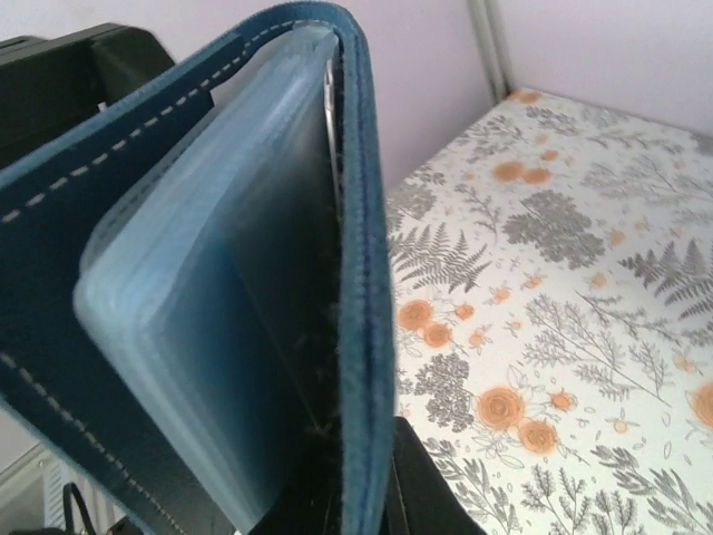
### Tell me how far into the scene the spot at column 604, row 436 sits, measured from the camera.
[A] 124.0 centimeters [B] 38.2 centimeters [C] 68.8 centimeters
B

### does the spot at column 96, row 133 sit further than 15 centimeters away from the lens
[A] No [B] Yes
A

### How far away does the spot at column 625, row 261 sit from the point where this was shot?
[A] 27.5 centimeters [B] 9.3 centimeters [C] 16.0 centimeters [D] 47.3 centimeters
D

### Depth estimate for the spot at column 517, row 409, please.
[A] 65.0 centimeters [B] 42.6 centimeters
B

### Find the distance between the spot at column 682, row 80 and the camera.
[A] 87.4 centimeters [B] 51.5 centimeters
B

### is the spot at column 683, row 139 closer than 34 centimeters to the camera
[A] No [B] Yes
A

